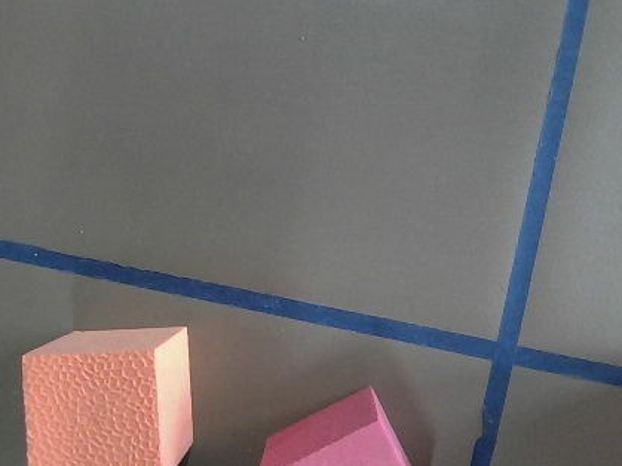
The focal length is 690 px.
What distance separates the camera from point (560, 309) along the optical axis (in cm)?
34.6

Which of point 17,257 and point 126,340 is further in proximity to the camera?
point 17,257

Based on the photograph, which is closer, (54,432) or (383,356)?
(54,432)

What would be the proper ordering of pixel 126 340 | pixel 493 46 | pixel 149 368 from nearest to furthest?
1. pixel 149 368
2. pixel 126 340
3. pixel 493 46

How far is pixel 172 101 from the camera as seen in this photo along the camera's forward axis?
349 millimetres

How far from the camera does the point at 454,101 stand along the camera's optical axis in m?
0.344

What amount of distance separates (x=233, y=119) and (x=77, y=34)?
0.092 meters

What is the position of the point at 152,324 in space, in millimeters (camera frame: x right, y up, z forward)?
(-82, -47, 353)

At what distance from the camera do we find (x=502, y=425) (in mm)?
349

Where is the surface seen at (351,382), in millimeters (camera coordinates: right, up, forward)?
(20, -76, 351)

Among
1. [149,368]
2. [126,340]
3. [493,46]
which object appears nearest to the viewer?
[149,368]

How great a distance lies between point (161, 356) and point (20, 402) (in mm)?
108

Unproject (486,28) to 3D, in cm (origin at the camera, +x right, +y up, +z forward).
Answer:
(8.7, 10.1, 34.2)

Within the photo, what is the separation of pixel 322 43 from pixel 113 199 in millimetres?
134

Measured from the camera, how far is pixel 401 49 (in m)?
0.344

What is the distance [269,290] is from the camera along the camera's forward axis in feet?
1.150

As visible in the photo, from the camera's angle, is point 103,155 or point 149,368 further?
point 103,155

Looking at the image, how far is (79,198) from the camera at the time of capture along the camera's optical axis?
0.352 meters

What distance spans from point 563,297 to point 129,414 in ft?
0.703

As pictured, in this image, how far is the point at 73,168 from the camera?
35.2 centimetres

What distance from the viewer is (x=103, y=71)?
350 mm

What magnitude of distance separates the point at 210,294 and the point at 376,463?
0.389ft

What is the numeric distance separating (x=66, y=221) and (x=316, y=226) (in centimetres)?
13.0
